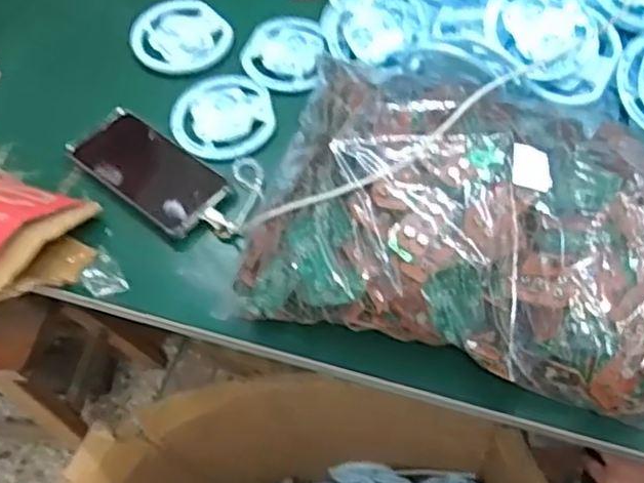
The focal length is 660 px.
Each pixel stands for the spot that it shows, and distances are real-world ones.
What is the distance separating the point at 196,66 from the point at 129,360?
835mm

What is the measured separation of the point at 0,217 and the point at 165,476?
1.301ft

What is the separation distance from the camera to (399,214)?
0.539 meters

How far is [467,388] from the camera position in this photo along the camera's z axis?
22.57 inches

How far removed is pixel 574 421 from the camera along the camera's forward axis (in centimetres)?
53.5

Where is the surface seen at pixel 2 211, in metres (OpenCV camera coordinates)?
(-0.261, -0.023, 0.628)

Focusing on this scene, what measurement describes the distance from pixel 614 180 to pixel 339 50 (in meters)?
0.330

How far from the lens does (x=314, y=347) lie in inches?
23.74

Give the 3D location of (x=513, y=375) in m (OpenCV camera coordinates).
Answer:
(0.150, 0.106, 0.501)

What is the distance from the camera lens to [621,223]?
0.531m

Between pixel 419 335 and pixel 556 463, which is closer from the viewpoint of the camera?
pixel 419 335

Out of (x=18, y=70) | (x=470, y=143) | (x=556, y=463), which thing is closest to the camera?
(x=470, y=143)

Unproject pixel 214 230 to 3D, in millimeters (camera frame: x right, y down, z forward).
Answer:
(-95, -9, 660)

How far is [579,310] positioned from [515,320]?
5.5 cm

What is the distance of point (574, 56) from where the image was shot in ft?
2.009

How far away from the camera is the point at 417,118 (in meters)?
0.582

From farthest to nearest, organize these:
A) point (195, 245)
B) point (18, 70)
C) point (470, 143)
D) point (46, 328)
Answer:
1. point (46, 328)
2. point (18, 70)
3. point (195, 245)
4. point (470, 143)

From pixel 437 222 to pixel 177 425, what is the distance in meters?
0.403

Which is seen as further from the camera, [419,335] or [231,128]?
[231,128]

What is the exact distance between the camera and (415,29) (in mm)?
700

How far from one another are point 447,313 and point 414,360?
0.299 ft

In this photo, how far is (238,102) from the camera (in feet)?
2.473

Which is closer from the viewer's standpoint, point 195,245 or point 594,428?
point 594,428
